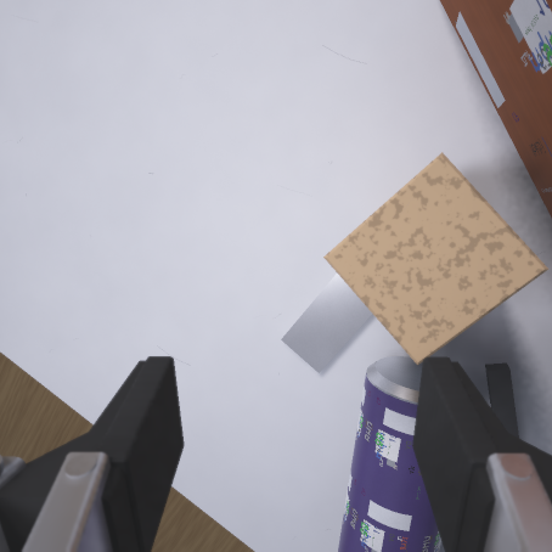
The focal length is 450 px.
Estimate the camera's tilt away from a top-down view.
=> 20 degrees
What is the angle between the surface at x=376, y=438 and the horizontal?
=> 37 degrees
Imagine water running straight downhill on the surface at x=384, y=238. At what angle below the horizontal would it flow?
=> 0 degrees
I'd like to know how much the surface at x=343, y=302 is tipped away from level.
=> 0 degrees
